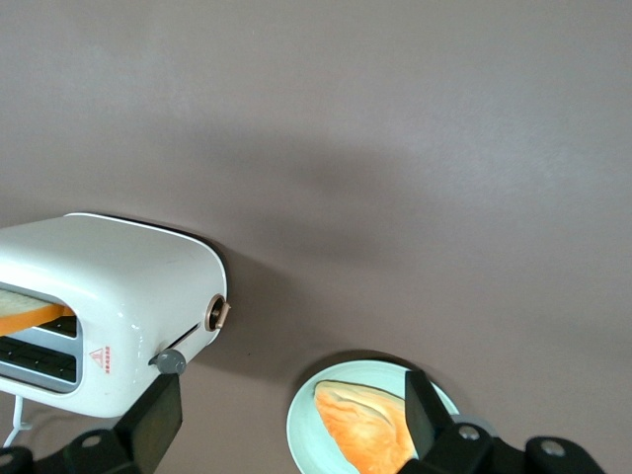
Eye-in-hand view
The estimated distance from the surface at (387, 299) to the surface at (298, 55) is 26.7 cm.
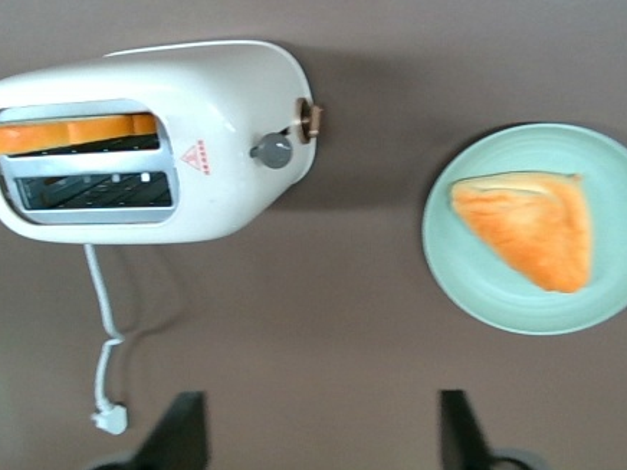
The estimated distance from the surface at (330, 23) to the surface at (258, 439) is 48.6 cm.
